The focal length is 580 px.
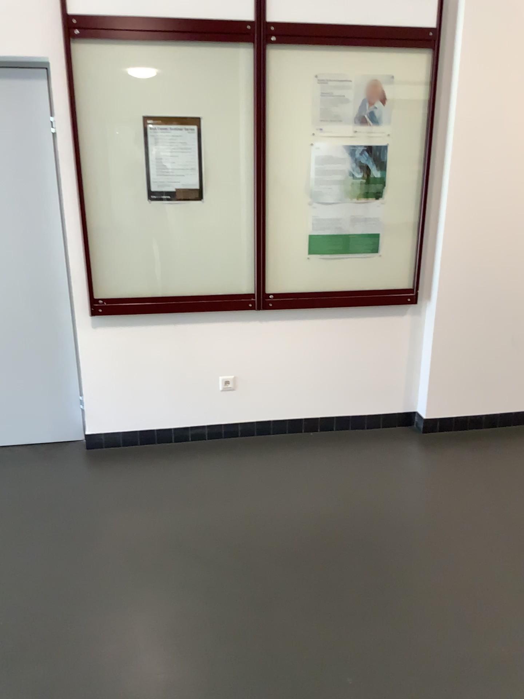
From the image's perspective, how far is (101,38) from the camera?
2.69m

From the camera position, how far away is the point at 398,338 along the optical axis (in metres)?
3.44

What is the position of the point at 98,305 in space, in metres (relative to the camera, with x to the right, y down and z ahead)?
(-0.87, -0.19, 3.09)

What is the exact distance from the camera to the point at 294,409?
11.4ft

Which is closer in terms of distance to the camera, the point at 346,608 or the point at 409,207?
the point at 346,608

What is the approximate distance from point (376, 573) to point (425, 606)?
9.0 inches

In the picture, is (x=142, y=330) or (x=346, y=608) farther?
(x=142, y=330)

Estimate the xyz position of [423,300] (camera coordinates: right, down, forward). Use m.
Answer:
(0.94, -0.24, 3.35)

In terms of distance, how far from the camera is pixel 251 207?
306 centimetres

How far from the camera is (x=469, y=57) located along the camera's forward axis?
292cm

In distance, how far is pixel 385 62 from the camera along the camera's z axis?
9.63ft

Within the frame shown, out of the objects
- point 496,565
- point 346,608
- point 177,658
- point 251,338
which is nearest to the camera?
point 177,658

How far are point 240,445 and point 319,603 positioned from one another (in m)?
1.34

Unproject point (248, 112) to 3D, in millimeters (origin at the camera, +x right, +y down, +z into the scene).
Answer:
(-63, -1156, 2912)

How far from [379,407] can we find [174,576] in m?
1.74

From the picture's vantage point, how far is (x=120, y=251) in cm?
303

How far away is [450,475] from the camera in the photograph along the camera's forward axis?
9.95 ft

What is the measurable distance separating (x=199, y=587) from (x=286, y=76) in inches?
94.3

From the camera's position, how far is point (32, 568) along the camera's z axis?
92.0 inches

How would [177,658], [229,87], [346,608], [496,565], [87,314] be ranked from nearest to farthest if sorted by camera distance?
[177,658], [346,608], [496,565], [229,87], [87,314]

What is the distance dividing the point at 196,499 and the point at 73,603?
2.64 ft

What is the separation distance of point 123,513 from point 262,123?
2.03 metres

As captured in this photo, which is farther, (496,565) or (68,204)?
(68,204)
